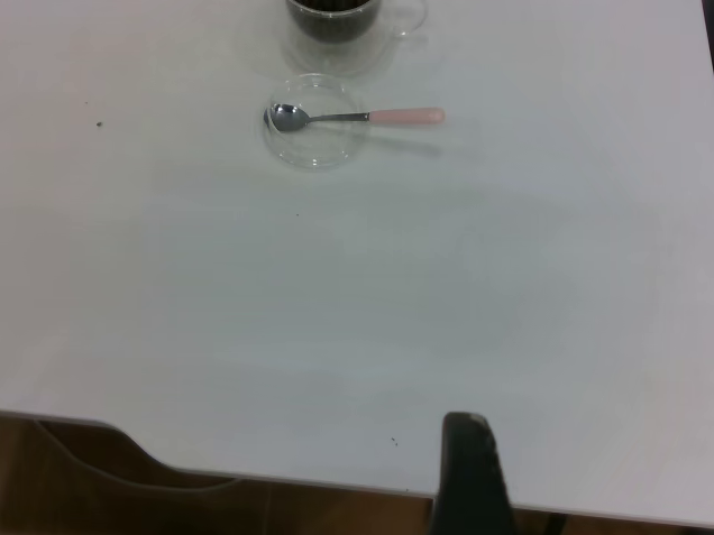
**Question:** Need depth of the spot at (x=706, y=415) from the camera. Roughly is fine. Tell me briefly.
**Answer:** Estimated at 470 mm.

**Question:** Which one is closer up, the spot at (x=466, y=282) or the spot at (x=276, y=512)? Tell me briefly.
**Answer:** the spot at (x=466, y=282)

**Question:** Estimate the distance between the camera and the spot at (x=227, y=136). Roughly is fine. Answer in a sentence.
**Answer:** I'd say 562 mm.

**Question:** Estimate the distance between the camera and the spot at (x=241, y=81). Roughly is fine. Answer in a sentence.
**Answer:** I'd estimate 586 mm.

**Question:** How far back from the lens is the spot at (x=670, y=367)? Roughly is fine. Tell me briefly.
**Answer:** 484 mm from the camera.

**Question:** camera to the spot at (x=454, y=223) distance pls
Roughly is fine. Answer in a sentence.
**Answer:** The depth is 531 mm.

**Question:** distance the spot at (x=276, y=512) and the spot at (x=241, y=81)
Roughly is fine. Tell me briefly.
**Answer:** 757 mm or so.

